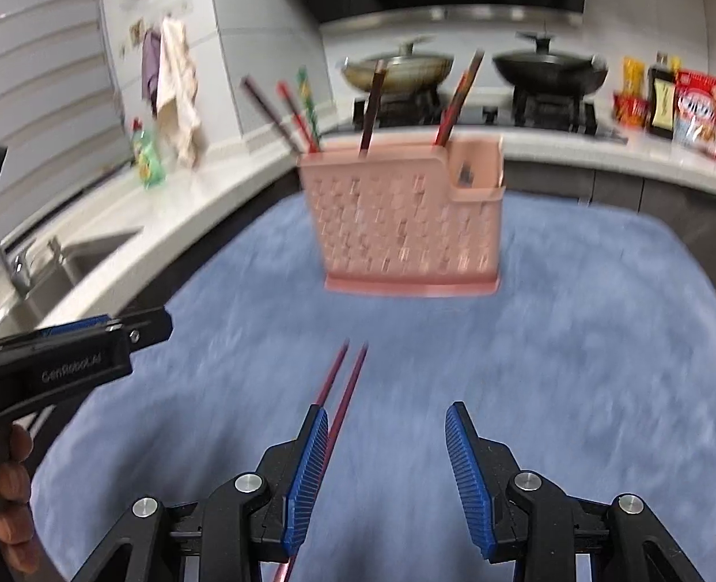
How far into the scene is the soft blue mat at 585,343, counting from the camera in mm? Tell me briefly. The camera sees the soft blue mat at 585,343 at a depth of 264 mm.
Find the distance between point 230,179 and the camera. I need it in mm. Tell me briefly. Along the camera's viewing axis, point 230,179 is 685 mm out.
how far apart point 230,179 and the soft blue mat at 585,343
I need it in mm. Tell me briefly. Measured in 3D, the distance from point 230,179 to the soft blue mat at 585,343 is 685 mm.
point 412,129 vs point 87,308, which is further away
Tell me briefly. Out of point 412,129 and point 87,308, the one further from the camera is point 412,129.
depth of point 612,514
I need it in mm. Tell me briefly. Point 612,514 is at a depth of 53 mm.
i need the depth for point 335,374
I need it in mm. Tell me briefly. The range from the camera to point 335,374 is 289 mm.
